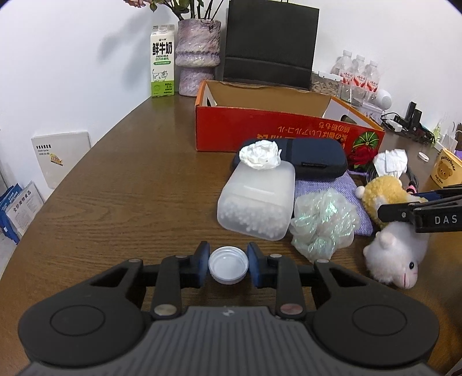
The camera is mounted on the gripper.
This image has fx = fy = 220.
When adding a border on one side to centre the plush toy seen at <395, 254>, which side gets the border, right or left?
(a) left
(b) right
(b) right
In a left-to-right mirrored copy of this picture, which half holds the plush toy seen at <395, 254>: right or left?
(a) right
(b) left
(b) left
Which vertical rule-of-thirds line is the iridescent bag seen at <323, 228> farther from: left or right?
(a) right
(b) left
(b) left
